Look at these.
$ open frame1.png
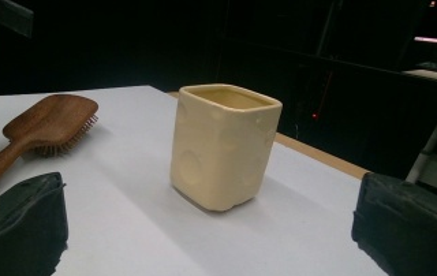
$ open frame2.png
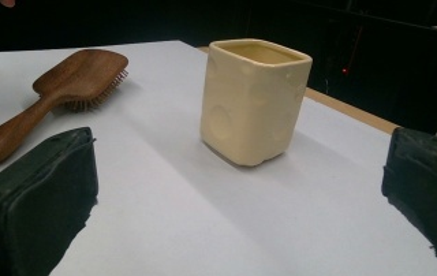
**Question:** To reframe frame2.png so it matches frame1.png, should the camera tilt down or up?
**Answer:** up

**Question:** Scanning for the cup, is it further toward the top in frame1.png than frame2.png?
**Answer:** no

